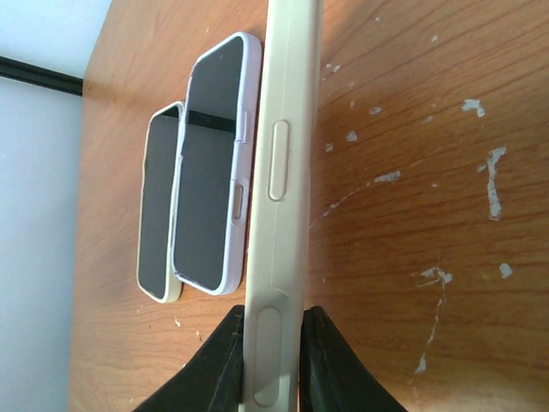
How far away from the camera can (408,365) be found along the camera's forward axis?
0.110 meters

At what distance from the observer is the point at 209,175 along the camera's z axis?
202 mm

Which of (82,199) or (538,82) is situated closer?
(538,82)

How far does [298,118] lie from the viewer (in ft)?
0.229

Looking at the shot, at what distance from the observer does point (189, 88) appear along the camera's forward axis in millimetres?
238

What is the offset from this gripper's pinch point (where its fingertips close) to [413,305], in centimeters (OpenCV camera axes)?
(4.5, 0.1, 1.5)

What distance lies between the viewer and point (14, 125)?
0.670m

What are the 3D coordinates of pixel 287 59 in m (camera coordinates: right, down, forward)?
(0.003, -0.031, 0.071)

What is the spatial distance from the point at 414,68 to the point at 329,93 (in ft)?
0.129

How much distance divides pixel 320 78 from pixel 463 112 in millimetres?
69

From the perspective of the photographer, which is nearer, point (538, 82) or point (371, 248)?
point (538, 82)

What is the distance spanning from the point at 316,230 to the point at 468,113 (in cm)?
7.3

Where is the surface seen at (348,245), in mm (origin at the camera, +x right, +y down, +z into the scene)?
(29, 16, 133)

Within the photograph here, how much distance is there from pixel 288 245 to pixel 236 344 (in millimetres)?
25

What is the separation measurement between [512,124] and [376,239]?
0.181ft

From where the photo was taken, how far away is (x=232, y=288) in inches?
7.27

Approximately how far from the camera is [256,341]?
67mm

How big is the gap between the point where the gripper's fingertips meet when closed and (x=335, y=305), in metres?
0.047

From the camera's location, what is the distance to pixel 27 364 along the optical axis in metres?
0.595

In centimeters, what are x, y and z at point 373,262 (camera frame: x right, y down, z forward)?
(3.7, 2.1, 12.3)

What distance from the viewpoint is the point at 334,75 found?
14.6 centimetres

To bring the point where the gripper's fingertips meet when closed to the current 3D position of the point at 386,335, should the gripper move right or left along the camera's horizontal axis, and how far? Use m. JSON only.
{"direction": "right", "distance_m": 0.038}

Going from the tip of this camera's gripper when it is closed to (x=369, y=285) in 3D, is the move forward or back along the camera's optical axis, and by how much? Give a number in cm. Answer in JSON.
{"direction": "forward", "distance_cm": 2.8}

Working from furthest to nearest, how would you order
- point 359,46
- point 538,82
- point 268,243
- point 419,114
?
1. point 359,46
2. point 419,114
3. point 538,82
4. point 268,243

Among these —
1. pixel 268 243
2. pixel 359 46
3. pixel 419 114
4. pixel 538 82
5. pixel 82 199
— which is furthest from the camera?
pixel 82 199

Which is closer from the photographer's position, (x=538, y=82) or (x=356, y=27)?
(x=538, y=82)

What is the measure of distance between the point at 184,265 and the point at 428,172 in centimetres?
16.4
